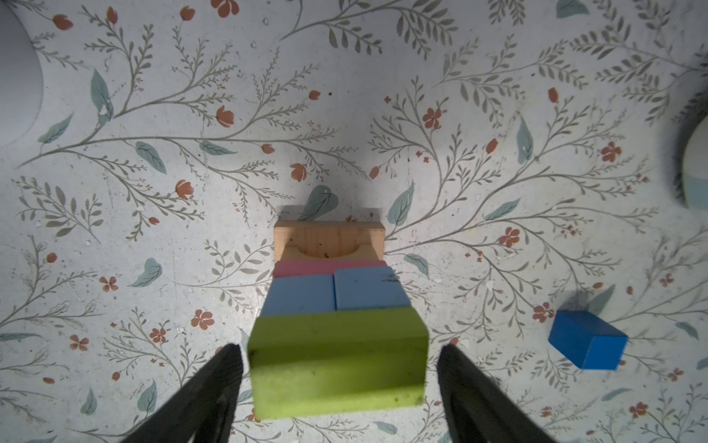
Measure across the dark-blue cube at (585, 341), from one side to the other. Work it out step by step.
True span ≈ 4.2 cm
Edges: (574, 364), (598, 317)
Apparent span = √((598 - 574)² + (364 - 317)²) = 53 px
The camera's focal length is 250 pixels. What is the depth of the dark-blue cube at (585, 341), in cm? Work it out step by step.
Distance from the camera = focal length · true span / apparent span = 250 · 4.2 / 53 = 19.8 cm
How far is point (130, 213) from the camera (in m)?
0.169
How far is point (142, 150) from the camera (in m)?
0.160
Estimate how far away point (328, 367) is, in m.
0.083
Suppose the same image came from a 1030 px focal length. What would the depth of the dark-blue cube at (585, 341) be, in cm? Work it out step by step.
Distance from the camera = focal length · true span / apparent span = 1030 · 4.2 / 53 = 81.6 cm
